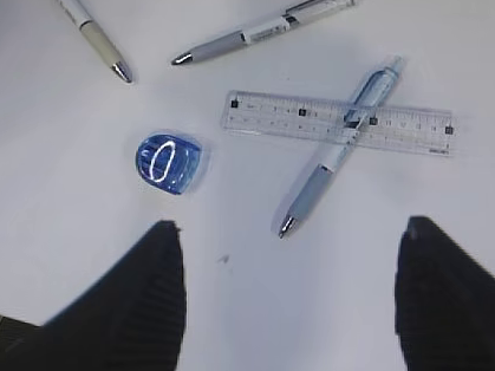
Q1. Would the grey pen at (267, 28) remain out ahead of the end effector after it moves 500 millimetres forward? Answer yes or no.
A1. no

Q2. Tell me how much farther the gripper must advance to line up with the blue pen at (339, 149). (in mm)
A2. The blue pen at (339, 149): 247 millimetres.

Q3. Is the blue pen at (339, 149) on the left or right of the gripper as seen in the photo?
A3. Right for the blue pen at (339, 149).

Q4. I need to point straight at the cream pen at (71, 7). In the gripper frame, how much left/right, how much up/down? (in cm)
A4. In the gripper's own frame, pointing the fingers straight at the cream pen at (71, 7) calls for a shift of 15.2 centimetres to the left and 3.3 centimetres down.

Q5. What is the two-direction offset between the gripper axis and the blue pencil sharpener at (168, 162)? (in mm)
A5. Move the gripper 75 millimetres to the left and 118 millimetres down.

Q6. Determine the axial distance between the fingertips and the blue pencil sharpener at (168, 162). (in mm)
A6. Approximately 245 millimetres.

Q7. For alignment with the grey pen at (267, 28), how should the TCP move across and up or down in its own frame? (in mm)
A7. The in-plane displacement from the gripper axis to the grey pen at (267, 28) amounts to 8 millimetres to the left and 42 millimetres down.

